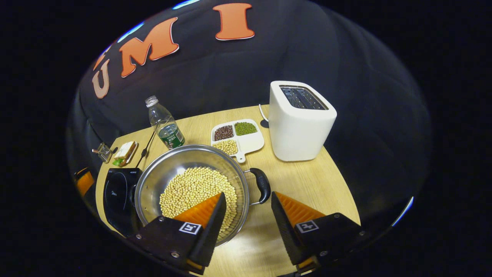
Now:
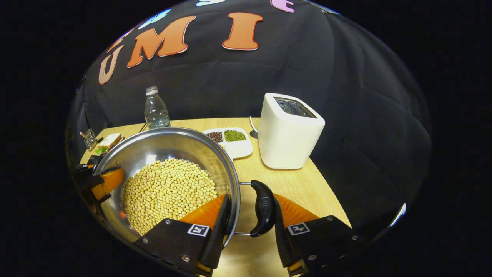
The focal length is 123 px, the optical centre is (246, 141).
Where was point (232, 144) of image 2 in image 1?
[243, 138]
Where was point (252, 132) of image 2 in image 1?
[262, 122]
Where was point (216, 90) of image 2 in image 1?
[219, 82]
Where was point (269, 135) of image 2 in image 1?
[278, 130]
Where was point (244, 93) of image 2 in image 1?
[249, 82]
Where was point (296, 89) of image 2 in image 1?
[304, 71]
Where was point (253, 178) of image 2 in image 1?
[265, 172]
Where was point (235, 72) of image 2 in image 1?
[236, 61]
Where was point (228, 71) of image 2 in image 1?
[228, 62]
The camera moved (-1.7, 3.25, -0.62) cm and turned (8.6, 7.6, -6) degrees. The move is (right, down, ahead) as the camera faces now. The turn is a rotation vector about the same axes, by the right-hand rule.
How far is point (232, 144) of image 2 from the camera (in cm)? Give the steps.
In image 1: (243, 138)
Lens distortion: small
With the camera's turn undone = (243, 138) rotated by (-8.6, -7.6, 6) degrees = (226, 155)
Shift in y = 155 - 144 = 11 px
Pixels from centre = 155 - 141 = 14 px
Depth = (focal length × move down - pixels from centre × move ahead) / shift = (123 × 3.25 - 14 × (-0.62)) / 11 = (399.75 - (-8.68)) / 11 = 408.43 / 11 = 37.1 cm
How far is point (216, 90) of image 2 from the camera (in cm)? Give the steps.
In image 1: (219, 82)
Lens distortion: too large to triangulate
Depth ≈ 54.4 cm
